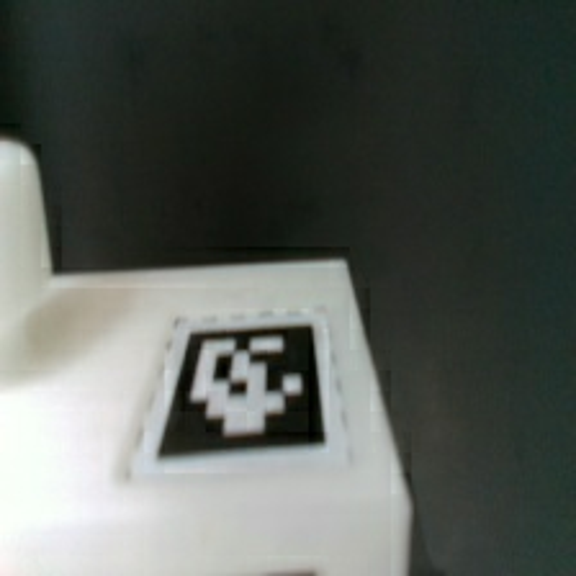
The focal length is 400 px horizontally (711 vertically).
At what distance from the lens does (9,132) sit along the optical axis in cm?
12.6

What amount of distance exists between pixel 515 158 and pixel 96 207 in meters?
0.137

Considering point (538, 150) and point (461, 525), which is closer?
point (538, 150)

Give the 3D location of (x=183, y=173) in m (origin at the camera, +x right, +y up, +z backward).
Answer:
(-0.035, 0.020, -0.131)

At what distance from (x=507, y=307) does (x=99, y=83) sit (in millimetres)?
142

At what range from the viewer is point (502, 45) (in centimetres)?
12.7

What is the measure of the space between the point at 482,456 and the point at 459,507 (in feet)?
0.048

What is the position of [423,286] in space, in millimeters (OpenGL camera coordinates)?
(45, -1, -141)

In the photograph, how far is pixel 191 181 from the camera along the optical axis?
0.131 meters

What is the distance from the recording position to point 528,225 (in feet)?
0.454

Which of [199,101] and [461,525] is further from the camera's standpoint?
[461,525]

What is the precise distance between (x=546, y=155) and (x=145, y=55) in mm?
129

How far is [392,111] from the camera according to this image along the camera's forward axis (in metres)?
0.130

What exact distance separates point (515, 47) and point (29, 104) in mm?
151

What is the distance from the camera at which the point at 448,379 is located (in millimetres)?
148

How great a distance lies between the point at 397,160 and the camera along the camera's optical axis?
13.2 centimetres

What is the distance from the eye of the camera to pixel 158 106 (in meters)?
0.126

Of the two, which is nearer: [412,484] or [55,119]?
[55,119]

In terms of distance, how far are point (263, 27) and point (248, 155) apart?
0.022 m

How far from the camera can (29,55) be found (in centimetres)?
12.2

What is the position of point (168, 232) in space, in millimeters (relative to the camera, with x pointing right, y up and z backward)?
(-41, 9, -134)
